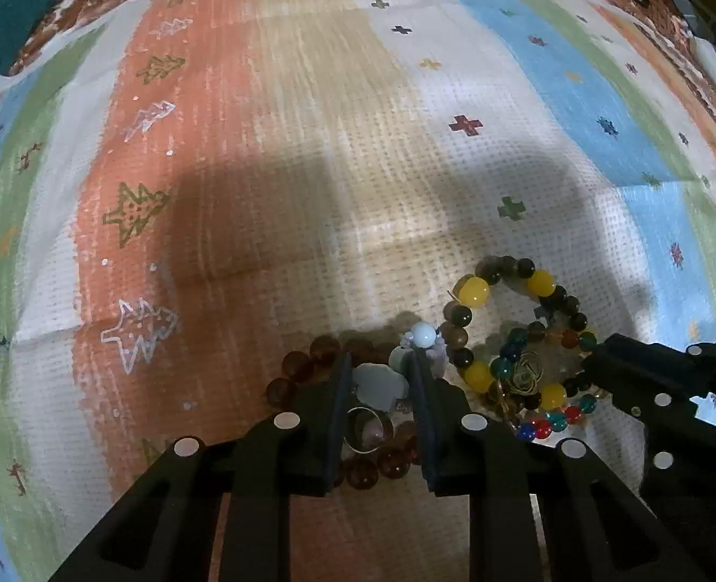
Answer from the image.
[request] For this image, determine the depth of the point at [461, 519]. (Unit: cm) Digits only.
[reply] 11.3
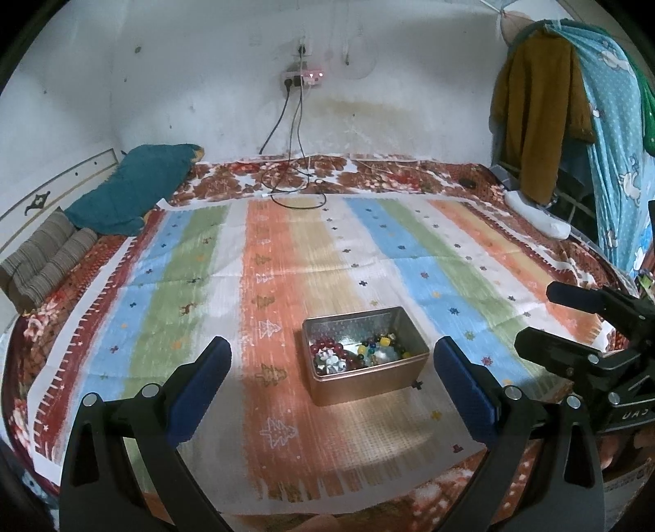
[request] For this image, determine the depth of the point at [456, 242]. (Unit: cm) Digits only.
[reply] 65.9
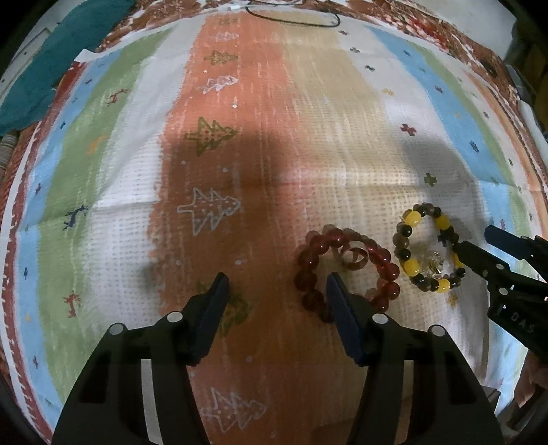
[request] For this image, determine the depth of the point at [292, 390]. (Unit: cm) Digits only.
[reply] 10.4
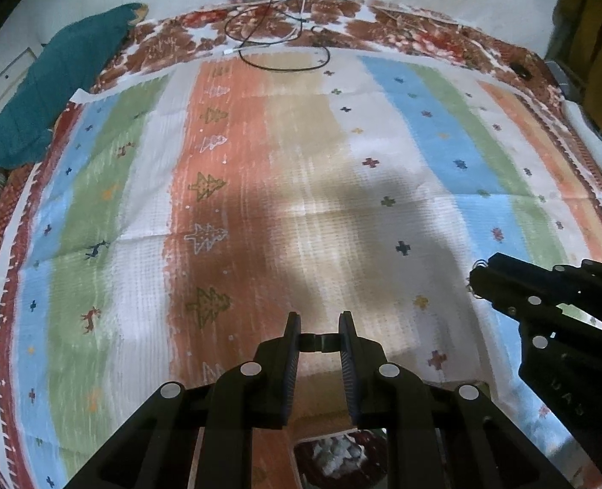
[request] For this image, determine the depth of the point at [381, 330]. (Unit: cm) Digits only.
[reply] 21.1
